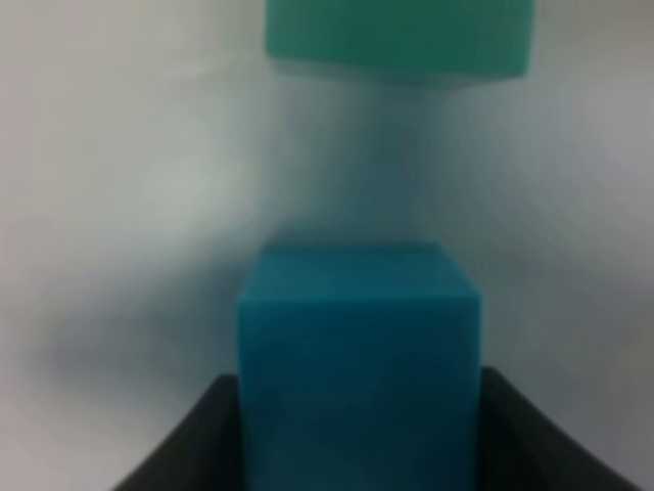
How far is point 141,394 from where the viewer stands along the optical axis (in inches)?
5.62

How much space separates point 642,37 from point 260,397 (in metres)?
0.108

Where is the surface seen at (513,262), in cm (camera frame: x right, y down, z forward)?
(4.2, 0.3, 13.9)

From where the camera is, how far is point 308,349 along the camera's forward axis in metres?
0.106

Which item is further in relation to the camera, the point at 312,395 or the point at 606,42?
the point at 606,42

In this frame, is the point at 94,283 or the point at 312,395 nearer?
the point at 312,395

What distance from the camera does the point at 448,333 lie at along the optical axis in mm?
108

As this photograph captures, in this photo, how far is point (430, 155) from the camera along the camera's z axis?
13.4 centimetres

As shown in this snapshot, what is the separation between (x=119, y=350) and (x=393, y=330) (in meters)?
0.069

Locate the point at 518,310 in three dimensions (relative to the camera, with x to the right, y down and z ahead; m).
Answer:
(0.044, 0.014, 0.141)

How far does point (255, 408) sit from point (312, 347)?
0.049ft

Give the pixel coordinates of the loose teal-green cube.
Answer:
(400, 36)

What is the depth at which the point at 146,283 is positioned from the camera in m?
0.138

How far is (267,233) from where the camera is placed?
0.447 feet

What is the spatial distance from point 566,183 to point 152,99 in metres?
0.091

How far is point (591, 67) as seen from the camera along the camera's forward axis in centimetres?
13.2

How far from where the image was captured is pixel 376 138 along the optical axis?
0.435ft

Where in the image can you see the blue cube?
[358,348]
